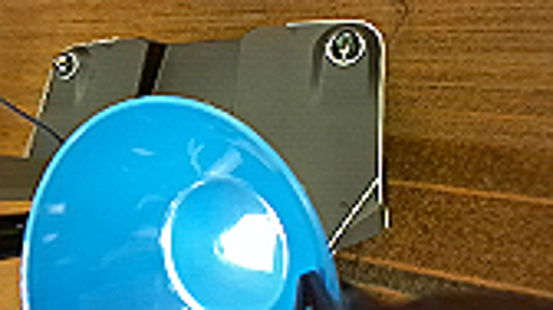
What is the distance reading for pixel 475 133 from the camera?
2.063ft

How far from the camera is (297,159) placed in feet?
1.377

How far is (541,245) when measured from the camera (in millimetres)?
579

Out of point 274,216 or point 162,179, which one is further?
point 162,179

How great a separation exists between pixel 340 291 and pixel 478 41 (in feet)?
2.430

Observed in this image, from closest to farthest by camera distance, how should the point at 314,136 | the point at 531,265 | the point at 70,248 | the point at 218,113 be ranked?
the point at 218,113 → the point at 70,248 → the point at 314,136 → the point at 531,265

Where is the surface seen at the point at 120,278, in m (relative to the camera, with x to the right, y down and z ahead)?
(-0.098, 0.078, 0.188)

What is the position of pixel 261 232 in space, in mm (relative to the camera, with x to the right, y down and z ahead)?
(-8, 46, 178)

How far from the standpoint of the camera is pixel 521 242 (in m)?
0.588

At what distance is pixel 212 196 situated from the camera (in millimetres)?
193

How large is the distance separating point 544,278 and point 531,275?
0.071ft

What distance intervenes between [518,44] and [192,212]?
76.7cm

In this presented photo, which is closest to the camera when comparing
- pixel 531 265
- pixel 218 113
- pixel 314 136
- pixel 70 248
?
pixel 218 113

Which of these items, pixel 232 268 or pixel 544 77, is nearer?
pixel 232 268

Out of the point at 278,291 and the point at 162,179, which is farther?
the point at 162,179

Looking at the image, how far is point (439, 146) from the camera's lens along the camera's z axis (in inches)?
25.26

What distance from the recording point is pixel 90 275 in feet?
0.587

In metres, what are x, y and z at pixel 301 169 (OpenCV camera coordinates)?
(0.035, 0.021, 0.415)

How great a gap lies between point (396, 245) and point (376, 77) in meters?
0.393

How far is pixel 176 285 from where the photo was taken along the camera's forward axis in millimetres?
184

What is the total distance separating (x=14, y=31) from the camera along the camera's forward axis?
1.057 m

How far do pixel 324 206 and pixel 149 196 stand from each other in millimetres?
246

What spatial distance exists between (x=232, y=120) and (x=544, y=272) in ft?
2.400
